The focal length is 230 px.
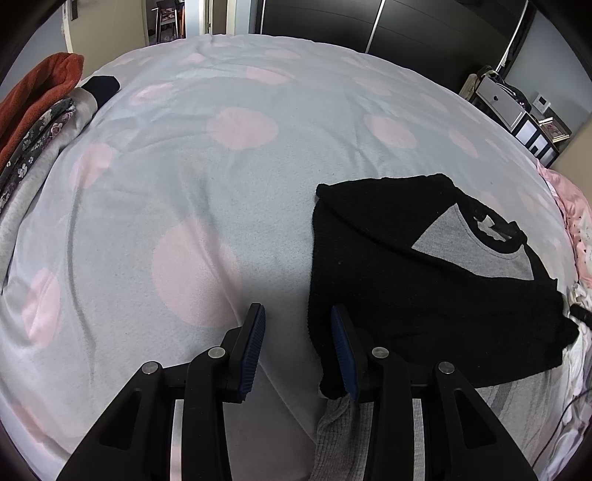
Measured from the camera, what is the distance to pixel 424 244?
0.154 metres

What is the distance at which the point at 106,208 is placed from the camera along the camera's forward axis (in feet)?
0.440

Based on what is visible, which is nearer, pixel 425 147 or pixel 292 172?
pixel 292 172

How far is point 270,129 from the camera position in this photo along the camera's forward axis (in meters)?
0.192

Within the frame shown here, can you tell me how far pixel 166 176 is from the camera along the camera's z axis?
0.504 feet

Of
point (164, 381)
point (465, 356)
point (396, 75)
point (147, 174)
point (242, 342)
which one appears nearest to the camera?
point (164, 381)

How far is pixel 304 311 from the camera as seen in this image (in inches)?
5.03

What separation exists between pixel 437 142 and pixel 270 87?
0.236 metres

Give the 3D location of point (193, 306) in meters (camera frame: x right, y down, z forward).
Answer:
(-0.058, 0.032, 0.119)

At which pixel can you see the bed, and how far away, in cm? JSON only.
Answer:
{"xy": [229, 178], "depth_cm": 16.0}

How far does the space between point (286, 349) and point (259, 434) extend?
0.053m

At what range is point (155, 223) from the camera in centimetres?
13.6

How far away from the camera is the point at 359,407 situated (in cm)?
10.2

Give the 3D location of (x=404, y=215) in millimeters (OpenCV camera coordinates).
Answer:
(84, -28, 161)

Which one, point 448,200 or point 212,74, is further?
point 212,74

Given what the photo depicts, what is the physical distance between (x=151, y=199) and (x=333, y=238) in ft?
0.444

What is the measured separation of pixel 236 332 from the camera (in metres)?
0.095

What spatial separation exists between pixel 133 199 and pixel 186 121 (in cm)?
10.4
